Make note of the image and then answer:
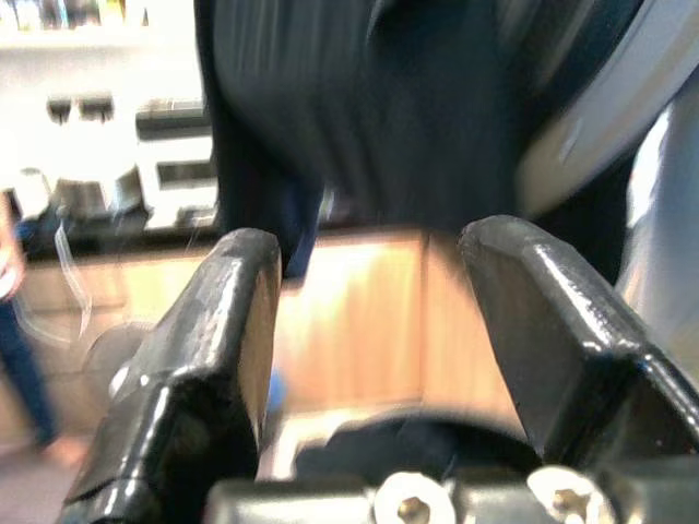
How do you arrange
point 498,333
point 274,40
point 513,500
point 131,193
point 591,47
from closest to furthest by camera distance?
point 513,500 < point 498,333 < point 591,47 < point 274,40 < point 131,193

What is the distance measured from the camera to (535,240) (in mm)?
74

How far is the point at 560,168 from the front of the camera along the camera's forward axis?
225mm

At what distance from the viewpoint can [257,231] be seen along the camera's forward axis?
85 millimetres

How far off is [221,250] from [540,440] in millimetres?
62

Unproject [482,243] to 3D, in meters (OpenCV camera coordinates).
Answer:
(0.026, -0.003, 0.087)

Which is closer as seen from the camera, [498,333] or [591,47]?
[498,333]

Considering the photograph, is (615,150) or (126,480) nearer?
(126,480)

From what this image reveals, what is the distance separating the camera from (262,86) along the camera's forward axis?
1.000 feet

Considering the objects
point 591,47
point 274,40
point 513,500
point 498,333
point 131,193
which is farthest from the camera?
point 131,193

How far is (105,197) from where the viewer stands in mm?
1085

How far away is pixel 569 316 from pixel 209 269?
0.055 metres

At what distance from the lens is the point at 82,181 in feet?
3.515

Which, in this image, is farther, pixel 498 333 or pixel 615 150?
pixel 615 150

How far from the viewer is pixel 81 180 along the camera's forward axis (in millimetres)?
1070

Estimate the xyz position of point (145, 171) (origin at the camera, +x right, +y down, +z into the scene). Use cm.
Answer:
(-50.2, -20.9, 108.5)

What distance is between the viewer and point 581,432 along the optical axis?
2.62 inches

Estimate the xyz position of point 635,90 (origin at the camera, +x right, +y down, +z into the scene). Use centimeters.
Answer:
(12.5, -7.3, 19.4)

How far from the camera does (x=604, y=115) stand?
8.07 inches

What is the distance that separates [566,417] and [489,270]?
30 mm

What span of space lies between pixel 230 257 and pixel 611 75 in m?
0.199

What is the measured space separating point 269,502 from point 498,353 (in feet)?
0.169
